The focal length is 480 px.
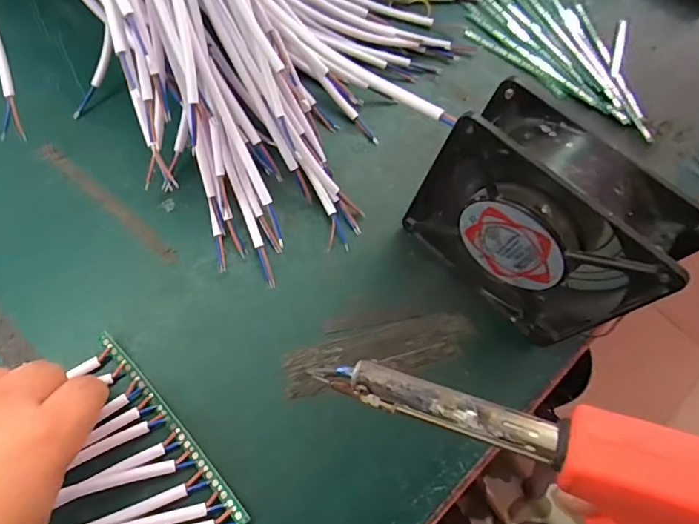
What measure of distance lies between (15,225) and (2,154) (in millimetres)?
63

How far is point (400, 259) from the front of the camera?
1.105ft

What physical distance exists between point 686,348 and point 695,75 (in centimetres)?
102.3

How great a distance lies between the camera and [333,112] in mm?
371

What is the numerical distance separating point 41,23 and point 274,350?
1.142 ft

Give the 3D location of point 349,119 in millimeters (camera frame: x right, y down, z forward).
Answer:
(-2, -112, 373)

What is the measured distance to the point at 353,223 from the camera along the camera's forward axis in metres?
0.338

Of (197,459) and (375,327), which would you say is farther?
(375,327)

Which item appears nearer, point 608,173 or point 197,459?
point 608,173

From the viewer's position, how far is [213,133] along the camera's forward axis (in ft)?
0.967

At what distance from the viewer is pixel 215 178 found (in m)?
0.301

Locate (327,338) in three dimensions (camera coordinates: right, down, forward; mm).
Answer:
(-16, 48, 305)

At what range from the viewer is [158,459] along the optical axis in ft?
0.840

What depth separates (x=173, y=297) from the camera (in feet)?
0.968

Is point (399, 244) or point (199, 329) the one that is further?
point (399, 244)

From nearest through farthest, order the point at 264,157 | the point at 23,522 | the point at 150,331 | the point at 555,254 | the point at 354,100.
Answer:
the point at 23,522
the point at 555,254
the point at 150,331
the point at 264,157
the point at 354,100

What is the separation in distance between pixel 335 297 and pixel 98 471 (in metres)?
0.170

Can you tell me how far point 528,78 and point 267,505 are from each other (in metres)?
0.380

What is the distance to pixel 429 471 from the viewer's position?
0.935 ft

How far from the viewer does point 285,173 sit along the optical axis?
0.321m

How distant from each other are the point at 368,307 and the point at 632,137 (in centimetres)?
25.9

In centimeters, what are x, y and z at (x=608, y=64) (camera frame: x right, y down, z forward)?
(21.6, -16.9, 43.4)

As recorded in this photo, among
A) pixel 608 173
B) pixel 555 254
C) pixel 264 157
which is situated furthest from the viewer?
pixel 264 157
